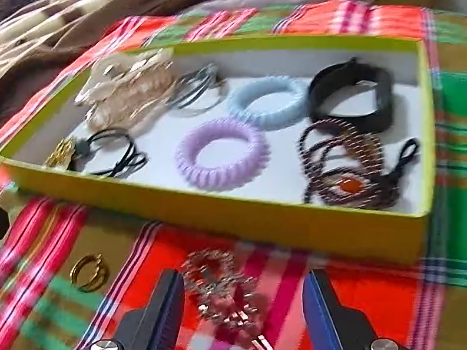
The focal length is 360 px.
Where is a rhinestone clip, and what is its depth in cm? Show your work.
Position in the image: (229, 300)
Endpoints: (211, 322), (256, 279)
Apparent span = √((256 − 211)² + (322 − 279)²) = 62 px
Physical span ≈ 2.6 cm
Distance = focal length × physical span / apparent span = 360 × 2.6 / 62 = 15.1 cm
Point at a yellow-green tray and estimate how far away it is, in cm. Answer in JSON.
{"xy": [220, 213], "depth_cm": 15.7}
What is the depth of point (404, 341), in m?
0.118
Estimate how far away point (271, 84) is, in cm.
24.7
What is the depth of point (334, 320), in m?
0.089
